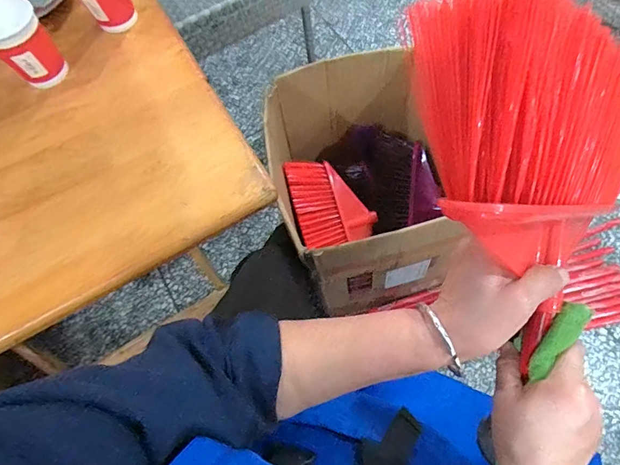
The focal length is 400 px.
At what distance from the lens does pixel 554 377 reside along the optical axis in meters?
0.280

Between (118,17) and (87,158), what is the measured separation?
0.626 ft

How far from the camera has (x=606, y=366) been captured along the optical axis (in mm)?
922

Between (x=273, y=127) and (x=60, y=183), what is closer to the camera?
(x=60, y=183)

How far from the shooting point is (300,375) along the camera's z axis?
29.0 cm

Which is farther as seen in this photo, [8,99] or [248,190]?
[8,99]

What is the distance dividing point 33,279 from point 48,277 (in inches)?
0.57

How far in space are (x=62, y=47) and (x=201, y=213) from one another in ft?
0.979

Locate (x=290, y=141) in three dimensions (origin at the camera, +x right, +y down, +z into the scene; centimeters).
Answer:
(-4.3, -21.5, 94.2)

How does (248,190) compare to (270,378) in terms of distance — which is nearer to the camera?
(270,378)

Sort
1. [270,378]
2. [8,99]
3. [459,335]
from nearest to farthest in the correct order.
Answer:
[459,335], [270,378], [8,99]

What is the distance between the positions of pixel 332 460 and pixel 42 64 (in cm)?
53.1

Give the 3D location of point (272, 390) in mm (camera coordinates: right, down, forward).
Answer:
(-27, 118, 300)

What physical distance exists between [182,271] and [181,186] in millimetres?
736

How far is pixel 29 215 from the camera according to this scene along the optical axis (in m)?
0.461

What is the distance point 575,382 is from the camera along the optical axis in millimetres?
272

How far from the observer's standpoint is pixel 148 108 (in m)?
0.500

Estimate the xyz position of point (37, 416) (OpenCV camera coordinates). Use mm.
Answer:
(-125, 85, 194)

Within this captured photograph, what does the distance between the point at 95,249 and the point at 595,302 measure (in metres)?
1.090

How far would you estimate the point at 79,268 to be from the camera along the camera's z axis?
1.429 ft

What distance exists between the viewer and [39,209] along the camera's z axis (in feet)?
1.518

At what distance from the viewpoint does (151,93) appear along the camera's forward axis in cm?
50.7

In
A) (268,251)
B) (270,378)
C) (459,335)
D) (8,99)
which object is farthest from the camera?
(268,251)
